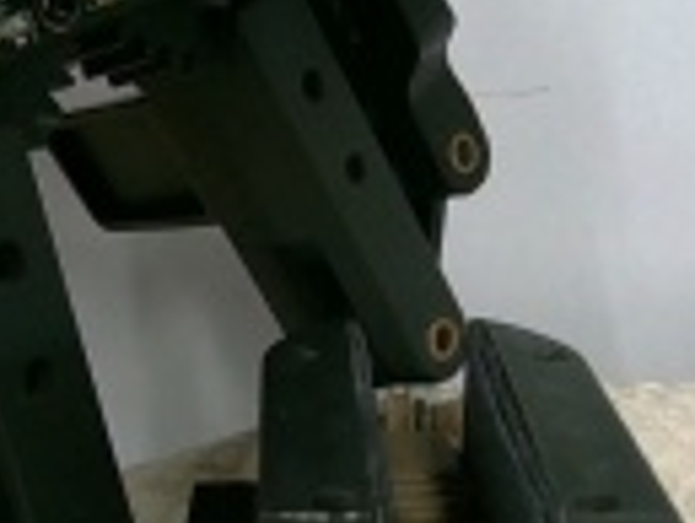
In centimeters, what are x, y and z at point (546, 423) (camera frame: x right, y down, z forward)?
(1.8, 1.5, 10.6)

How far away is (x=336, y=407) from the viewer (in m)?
0.110

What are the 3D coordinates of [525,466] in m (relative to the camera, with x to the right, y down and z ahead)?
(0.015, 0.018, 0.101)

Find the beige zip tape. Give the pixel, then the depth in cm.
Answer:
(422, 509), 11.6 cm

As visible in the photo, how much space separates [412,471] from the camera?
12.0 cm

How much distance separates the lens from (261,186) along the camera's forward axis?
13.7 centimetres

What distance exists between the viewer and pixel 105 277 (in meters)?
0.190

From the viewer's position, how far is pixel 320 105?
0.418 feet

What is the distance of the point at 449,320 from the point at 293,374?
4.1cm

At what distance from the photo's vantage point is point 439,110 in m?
0.162

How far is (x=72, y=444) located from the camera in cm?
9.6

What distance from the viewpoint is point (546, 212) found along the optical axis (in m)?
0.195
